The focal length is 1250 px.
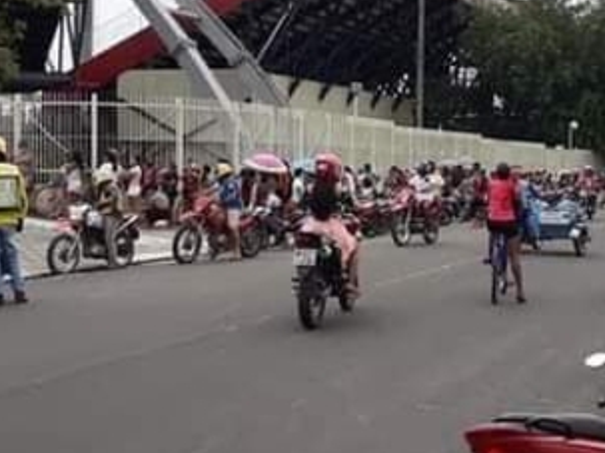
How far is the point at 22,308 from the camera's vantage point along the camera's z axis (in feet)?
46.0

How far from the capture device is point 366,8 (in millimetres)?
63304

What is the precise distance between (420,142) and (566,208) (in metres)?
21.7

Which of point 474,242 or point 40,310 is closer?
point 40,310

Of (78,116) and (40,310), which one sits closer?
(40,310)

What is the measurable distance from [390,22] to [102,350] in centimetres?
5854

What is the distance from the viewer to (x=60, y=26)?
2415 inches

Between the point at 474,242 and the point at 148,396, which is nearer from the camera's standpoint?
the point at 148,396

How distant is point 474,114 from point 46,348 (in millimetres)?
65069

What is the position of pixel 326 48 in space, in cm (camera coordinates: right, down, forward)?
(122, -904, 6364)

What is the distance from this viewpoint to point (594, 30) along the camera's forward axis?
67305mm

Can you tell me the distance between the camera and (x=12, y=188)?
14.4 meters

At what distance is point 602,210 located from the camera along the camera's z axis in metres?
49.8

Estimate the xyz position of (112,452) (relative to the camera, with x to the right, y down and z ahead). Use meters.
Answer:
(-1.06, 1.27, 7.19)

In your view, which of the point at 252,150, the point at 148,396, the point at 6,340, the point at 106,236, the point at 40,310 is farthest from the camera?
the point at 252,150

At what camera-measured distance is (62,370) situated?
9858mm

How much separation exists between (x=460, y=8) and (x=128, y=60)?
86.3 ft

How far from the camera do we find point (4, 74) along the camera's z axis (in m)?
31.7

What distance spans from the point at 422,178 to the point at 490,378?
17517mm

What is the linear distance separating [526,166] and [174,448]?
166 feet

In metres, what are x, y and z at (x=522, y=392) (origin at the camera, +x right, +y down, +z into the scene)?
(1.59, 1.20, 9.05)

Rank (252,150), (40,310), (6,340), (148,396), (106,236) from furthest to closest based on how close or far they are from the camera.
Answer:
1. (252,150)
2. (106,236)
3. (40,310)
4. (6,340)
5. (148,396)

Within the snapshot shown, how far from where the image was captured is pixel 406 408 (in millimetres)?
8459
